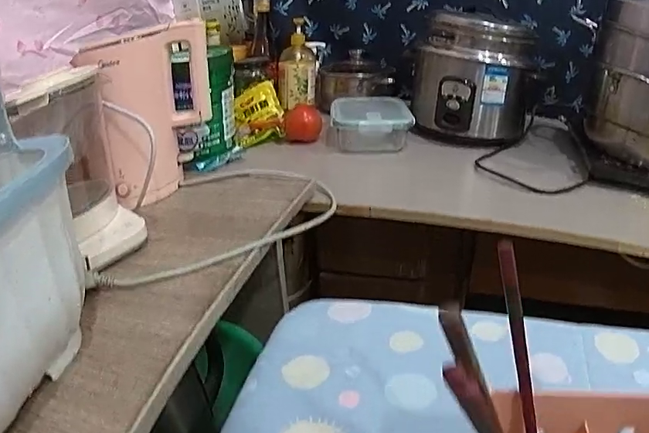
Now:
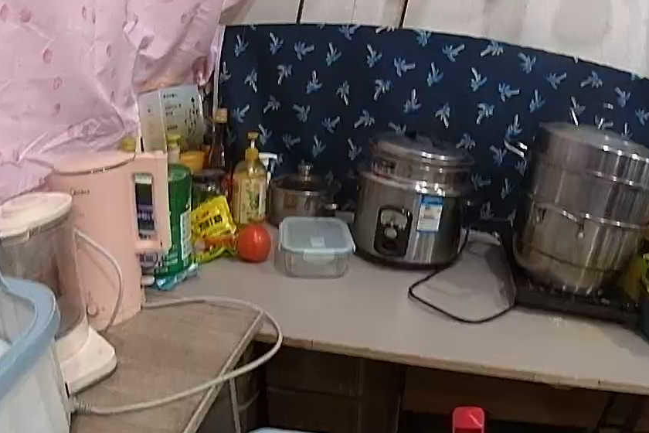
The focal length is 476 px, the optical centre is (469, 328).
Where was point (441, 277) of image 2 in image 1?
[508, 154]
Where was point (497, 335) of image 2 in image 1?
[573, 205]
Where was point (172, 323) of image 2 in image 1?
[212, 197]
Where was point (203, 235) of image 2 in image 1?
[248, 121]
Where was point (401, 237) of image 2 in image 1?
[464, 110]
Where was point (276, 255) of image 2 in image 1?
[328, 134]
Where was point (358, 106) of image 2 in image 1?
out of view
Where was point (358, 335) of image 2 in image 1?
[421, 202]
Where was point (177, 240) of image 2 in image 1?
[218, 119]
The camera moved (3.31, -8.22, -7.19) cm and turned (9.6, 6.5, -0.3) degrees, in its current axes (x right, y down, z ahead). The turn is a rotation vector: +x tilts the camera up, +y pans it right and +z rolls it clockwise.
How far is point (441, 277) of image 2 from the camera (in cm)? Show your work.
In image 1: (508, 154)
Lens distortion: too large to triangulate
Depth by eye: about 102.1 cm
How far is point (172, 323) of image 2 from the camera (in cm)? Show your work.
In image 1: (212, 197)
Lens distortion: too large to triangulate
Depth by eye: about 61.9 cm
